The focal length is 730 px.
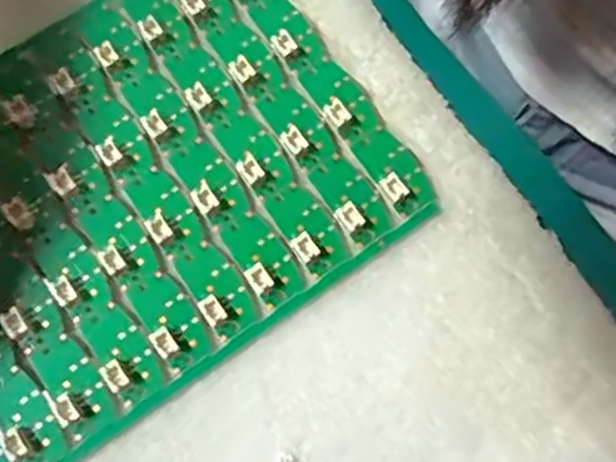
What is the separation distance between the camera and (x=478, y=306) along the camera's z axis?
0.234 m

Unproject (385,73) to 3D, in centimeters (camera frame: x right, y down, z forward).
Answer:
(2.6, -5.4, 25.2)

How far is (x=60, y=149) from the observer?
236 mm

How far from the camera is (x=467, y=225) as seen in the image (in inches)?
9.41

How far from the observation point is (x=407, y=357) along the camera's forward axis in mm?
229

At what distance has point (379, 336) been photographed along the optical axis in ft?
0.755

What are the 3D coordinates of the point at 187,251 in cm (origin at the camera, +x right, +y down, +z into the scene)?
(-3.8, 0.6, 23.0)

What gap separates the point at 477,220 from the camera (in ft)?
0.787

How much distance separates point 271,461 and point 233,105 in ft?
0.370

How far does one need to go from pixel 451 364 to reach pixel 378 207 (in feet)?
0.175

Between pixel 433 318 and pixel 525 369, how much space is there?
1.23 inches

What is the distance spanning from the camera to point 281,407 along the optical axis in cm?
22.4

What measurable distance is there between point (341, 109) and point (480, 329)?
0.082 meters

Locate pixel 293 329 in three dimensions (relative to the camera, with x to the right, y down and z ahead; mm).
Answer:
(-5, 30, 228)

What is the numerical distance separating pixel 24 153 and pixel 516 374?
172mm

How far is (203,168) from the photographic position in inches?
9.31

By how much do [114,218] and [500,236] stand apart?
0.124 metres

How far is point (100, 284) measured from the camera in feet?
0.744
